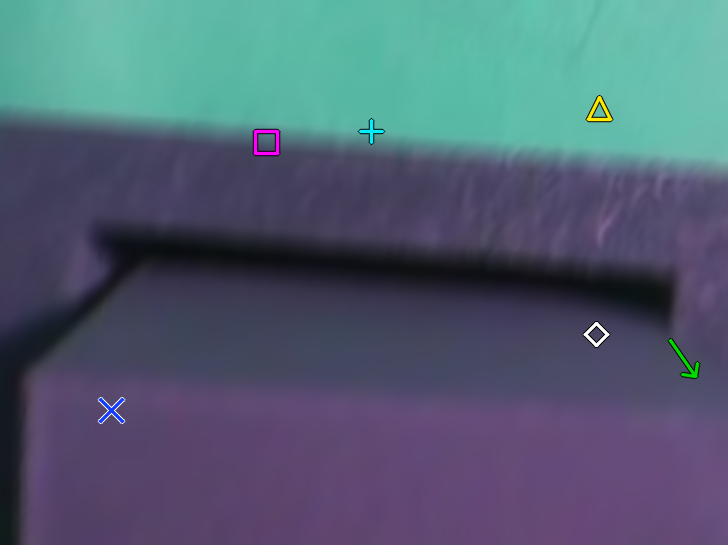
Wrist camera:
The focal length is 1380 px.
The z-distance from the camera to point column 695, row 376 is 11.2 cm.
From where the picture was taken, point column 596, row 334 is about 12.9 cm away.
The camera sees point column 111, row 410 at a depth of 9.6 cm.
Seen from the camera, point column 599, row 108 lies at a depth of 22.0 cm.
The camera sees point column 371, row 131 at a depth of 21.9 cm.
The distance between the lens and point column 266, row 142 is 14.2 cm.
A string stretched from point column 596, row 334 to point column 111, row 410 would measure 5.1 cm.
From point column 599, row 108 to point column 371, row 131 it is 3.7 cm.
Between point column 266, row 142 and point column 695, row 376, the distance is 5.2 cm.
